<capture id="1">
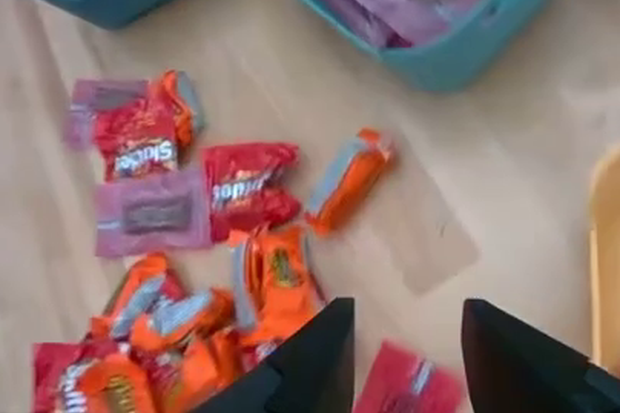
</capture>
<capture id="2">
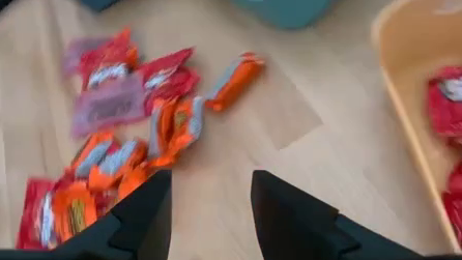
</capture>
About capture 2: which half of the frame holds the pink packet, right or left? Left.
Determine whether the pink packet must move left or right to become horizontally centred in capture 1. Right.
